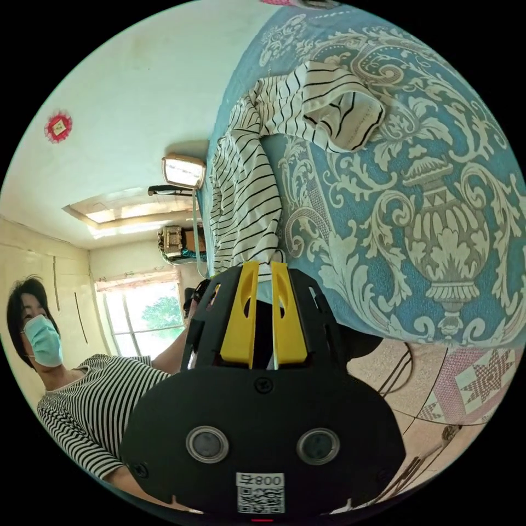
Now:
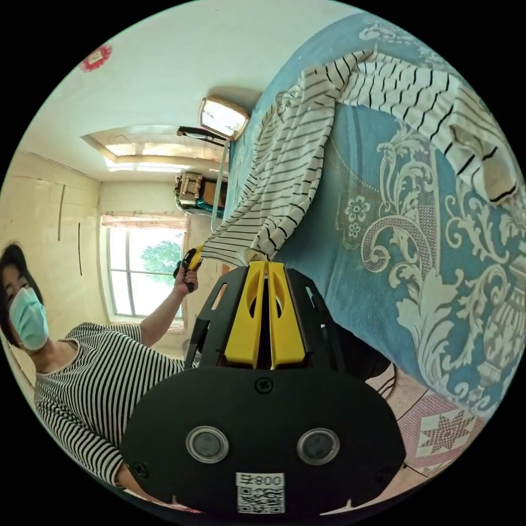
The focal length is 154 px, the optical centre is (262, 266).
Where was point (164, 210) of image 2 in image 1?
[153, 266]
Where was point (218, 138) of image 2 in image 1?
[186, 190]
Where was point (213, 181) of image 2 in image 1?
[191, 229]
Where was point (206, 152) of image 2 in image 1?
[179, 204]
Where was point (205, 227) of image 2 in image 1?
[194, 274]
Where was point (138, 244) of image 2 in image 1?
[136, 305]
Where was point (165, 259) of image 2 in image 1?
[166, 315]
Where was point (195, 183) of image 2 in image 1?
[176, 235]
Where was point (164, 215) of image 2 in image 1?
[154, 271]
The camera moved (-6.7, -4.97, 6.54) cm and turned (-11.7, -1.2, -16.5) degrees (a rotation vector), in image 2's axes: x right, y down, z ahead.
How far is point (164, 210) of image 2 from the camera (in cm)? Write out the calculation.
Match in image 1: (153, 266)
Lens distortion: too large to triangulate
Depth by eye: about 280.3 cm
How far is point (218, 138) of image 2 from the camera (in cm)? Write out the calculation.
Match in image 1: (186, 190)
Lens distortion: too large to triangulate
Depth by eye: about 112.2 cm
